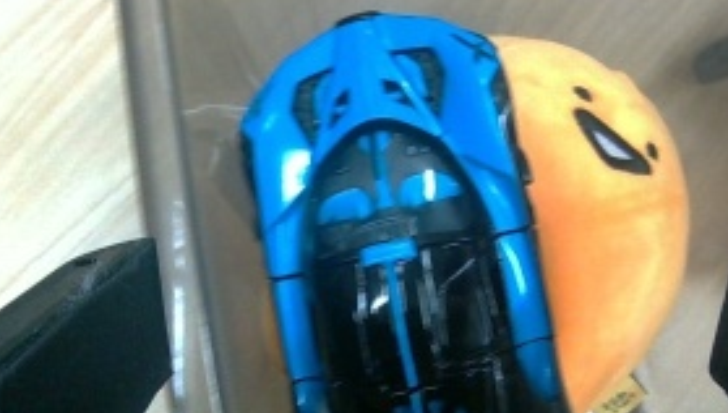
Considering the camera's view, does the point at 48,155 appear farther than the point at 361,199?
Yes

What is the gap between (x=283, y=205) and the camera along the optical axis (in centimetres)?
13.3

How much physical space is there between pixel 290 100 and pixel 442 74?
0.037 m

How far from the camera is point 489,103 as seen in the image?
13.2cm

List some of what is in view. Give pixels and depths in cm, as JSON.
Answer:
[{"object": "blue toy car", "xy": [400, 283], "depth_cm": 12.0}, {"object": "orange plush", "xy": [601, 220], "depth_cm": 15.1}]

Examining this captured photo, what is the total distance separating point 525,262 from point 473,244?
1.2cm

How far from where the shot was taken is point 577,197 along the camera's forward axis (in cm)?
15.1

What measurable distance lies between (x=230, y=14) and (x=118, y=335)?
0.741 feet

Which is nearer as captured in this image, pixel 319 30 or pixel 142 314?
pixel 142 314

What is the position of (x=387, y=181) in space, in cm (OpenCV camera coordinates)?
(0.5, -0.5, 12.9)

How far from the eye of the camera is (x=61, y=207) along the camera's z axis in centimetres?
25.1

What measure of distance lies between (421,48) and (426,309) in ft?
0.206

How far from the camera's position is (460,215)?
124mm

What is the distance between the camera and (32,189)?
0.830 feet

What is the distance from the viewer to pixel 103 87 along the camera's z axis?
0.870ft

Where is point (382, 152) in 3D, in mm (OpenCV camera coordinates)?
(4, -12, 131)

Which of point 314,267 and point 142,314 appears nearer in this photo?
point 142,314

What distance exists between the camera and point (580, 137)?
0.510ft
